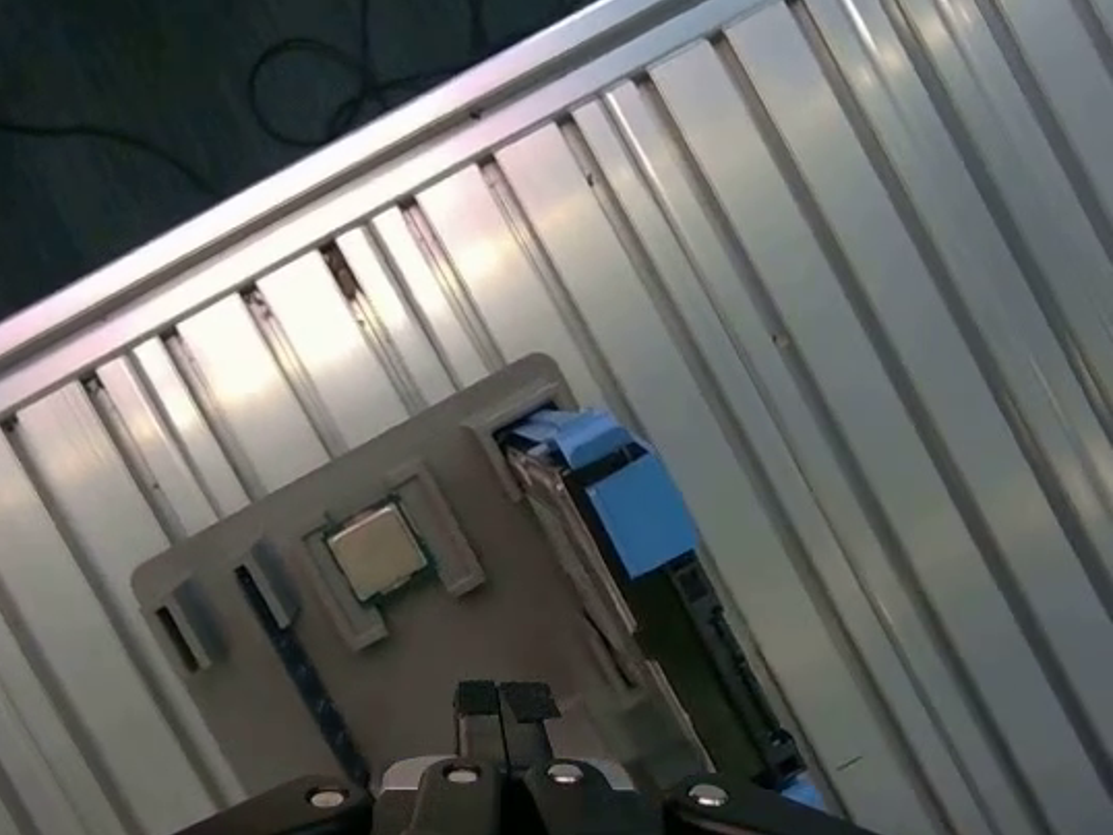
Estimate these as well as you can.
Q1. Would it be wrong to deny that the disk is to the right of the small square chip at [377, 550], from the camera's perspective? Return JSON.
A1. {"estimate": "yes"}

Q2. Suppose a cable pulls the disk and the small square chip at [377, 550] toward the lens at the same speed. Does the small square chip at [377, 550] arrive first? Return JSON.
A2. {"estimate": "no"}

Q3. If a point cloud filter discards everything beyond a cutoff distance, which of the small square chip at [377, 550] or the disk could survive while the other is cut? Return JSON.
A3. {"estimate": "the disk"}

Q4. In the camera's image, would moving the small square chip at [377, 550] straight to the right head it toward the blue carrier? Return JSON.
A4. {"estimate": "yes"}

